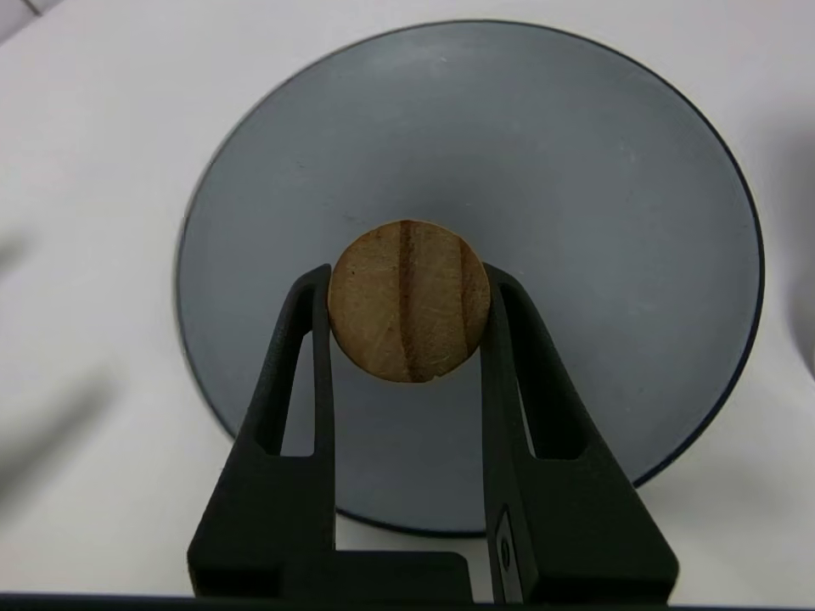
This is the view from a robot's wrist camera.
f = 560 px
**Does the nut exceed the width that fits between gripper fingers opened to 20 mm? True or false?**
true

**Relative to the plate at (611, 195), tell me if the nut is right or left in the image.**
left

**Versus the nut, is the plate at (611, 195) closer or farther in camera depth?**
farther

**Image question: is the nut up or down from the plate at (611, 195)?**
down

